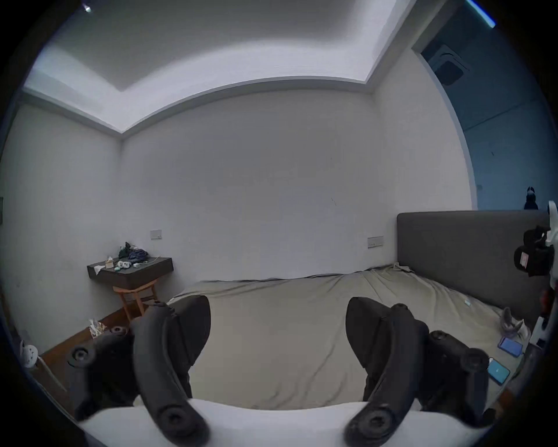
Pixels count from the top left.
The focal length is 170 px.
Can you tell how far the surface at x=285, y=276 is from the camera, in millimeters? That's 1435 millimeters.
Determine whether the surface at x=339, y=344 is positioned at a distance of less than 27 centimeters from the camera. No
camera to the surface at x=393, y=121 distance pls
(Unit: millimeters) Its depth is about 1136 millimeters.
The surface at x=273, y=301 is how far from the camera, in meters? That's 1.043 meters.
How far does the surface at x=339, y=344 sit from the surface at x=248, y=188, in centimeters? Roughly 130.6 centimeters.
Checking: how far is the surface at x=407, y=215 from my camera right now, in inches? 45.9 inches, roughly.
